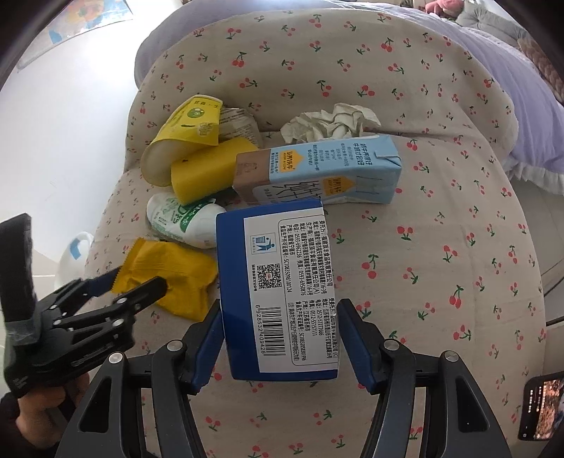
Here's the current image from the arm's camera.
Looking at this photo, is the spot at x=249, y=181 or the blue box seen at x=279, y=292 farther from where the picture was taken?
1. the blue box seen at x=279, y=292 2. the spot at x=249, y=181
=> 2. the spot at x=249, y=181
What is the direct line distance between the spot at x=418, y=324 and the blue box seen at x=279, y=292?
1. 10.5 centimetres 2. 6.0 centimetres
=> 1. 10.5 centimetres
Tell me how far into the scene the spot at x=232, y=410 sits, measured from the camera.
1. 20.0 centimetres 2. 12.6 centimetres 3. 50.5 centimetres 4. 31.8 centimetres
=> 2. 12.6 centimetres
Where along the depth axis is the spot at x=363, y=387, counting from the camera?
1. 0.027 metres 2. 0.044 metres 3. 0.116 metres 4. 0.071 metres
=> 3. 0.116 metres
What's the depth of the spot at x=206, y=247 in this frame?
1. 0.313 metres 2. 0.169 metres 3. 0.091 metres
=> 2. 0.169 metres
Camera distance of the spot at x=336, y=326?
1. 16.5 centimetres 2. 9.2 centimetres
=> 2. 9.2 centimetres
